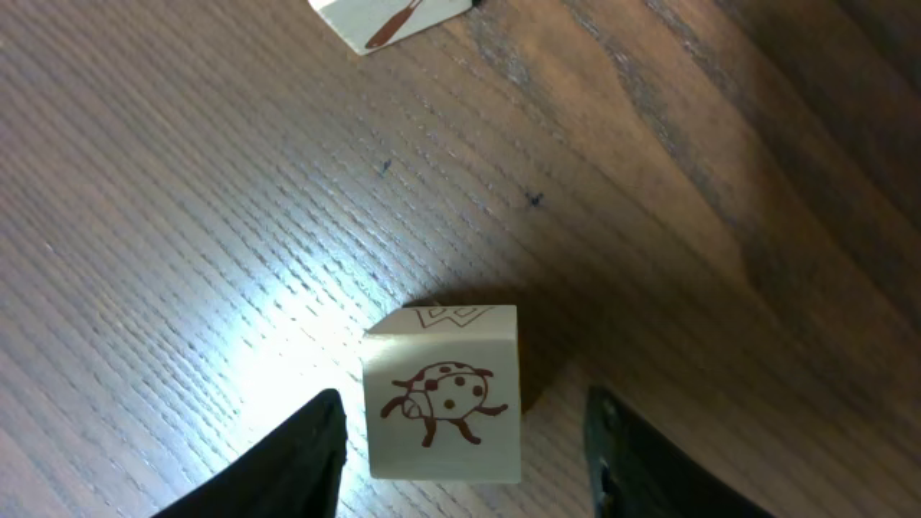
- the small cream-white wooden ladybird cube at <439, 351> observed depth (m): 0.091
- alignment offset from the tool axis to the small cream-white wooden ladybird cube at <439, 351> (m; positive means right and up): (-0.003, 0.016)
